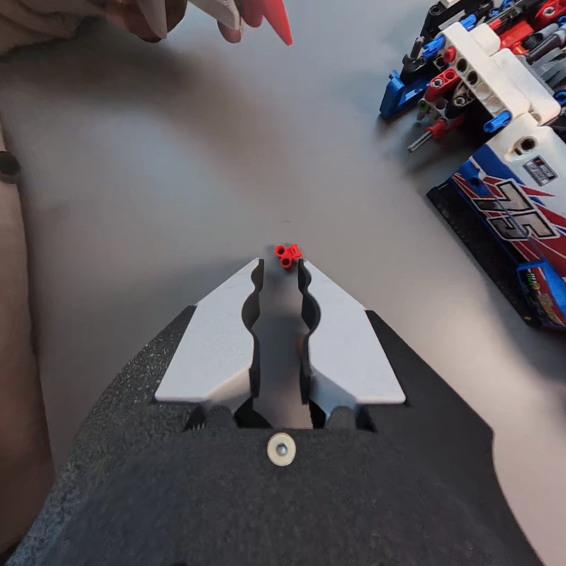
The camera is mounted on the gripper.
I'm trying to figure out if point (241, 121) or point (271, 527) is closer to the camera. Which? point (271, 527)
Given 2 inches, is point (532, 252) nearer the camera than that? no
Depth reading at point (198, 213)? about 6.8 inches
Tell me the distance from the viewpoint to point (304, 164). about 6.5 inches
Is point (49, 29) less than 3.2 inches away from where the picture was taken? no
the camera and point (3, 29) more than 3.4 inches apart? yes
